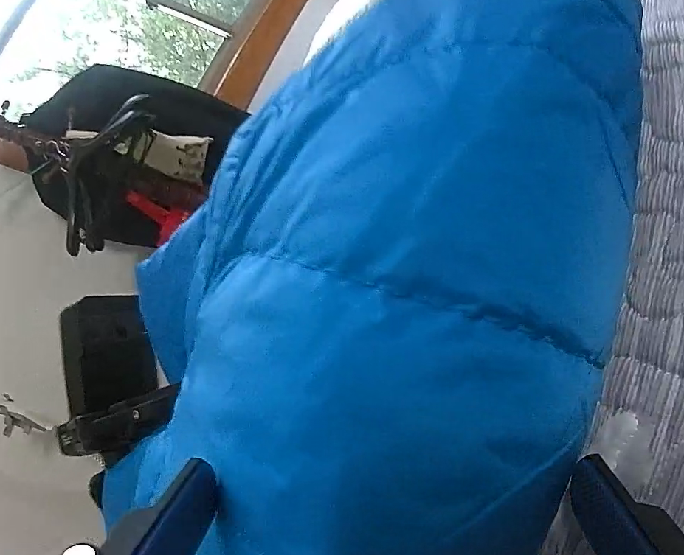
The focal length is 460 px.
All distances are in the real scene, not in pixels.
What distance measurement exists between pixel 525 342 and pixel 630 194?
0.060m

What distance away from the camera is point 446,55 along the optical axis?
0.105m

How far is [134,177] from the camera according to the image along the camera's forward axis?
115.4cm

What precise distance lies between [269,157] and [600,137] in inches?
4.01

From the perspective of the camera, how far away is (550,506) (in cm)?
9.3

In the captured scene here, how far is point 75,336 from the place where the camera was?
0.964ft

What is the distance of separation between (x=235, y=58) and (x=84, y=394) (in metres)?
1.580

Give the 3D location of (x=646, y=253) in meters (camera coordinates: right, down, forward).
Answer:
(0.094, -0.010, 0.119)

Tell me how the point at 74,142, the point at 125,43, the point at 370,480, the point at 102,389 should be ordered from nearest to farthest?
the point at 370,480, the point at 102,389, the point at 74,142, the point at 125,43

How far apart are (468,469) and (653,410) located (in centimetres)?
6.1

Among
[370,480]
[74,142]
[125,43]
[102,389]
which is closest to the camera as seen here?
[370,480]

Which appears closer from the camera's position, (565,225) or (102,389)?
(565,225)

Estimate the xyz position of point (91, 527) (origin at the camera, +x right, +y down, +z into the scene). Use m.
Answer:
(-0.894, 0.810, 1.205)

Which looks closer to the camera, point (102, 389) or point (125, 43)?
point (102, 389)

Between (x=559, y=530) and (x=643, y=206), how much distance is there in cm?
10.8

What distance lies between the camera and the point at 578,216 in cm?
9.6

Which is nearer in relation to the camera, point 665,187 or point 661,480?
point 661,480

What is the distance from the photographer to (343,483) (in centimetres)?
8.7

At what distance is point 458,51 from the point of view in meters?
0.104

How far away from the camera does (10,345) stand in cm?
116.0

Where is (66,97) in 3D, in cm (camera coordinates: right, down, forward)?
(-80.3, -53.9, 106.2)

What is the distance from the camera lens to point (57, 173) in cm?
111.3

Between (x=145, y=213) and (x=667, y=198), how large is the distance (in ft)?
4.264
